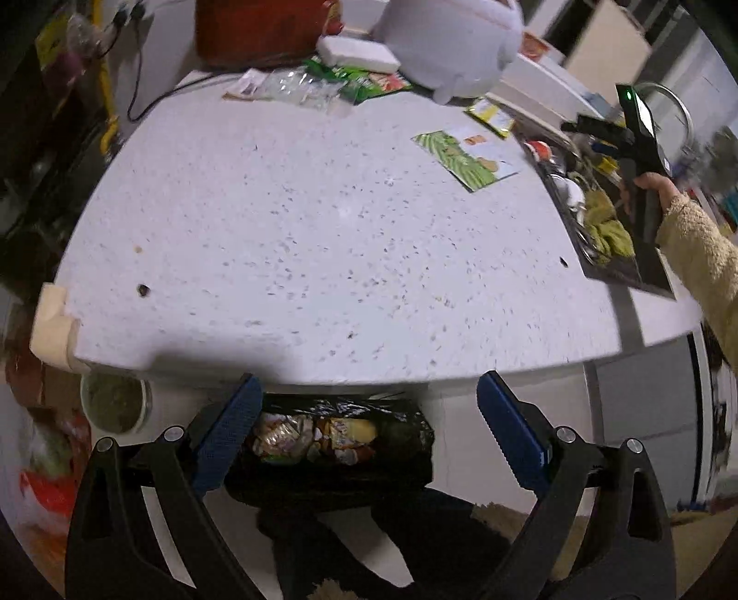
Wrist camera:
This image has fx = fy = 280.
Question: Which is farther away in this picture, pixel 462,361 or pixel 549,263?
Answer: Pixel 549,263.

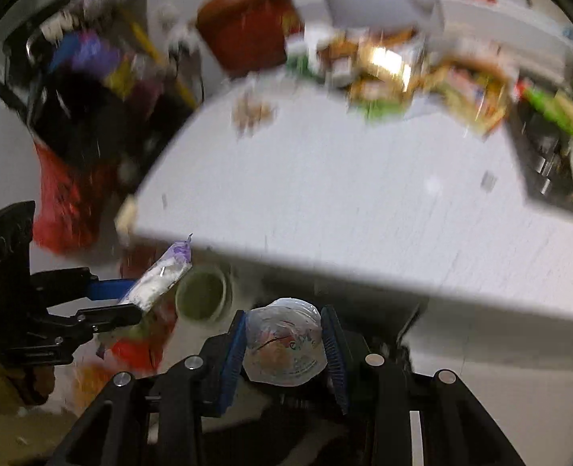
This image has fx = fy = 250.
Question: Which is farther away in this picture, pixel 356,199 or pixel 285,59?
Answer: Pixel 285,59.

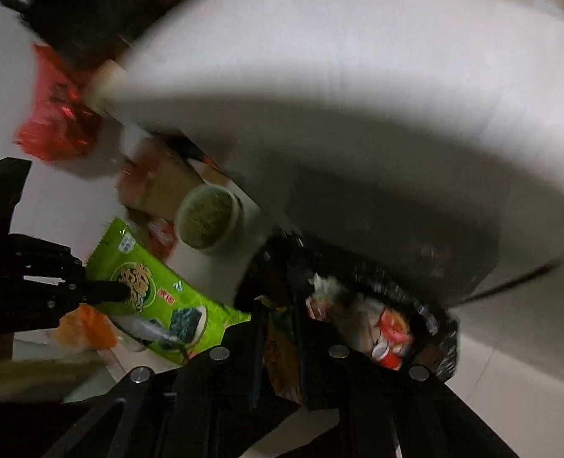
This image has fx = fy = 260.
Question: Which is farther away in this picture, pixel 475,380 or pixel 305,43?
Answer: Pixel 475,380.

